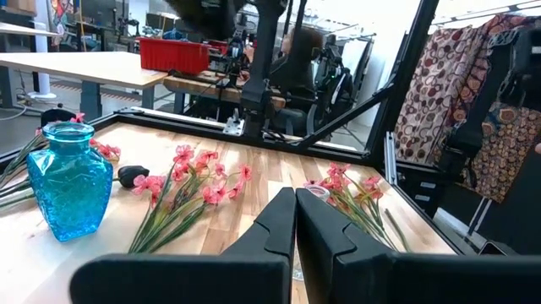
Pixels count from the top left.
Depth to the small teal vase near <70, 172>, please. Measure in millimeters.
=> 293 mm
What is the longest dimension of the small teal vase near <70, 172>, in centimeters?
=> 13.7 cm
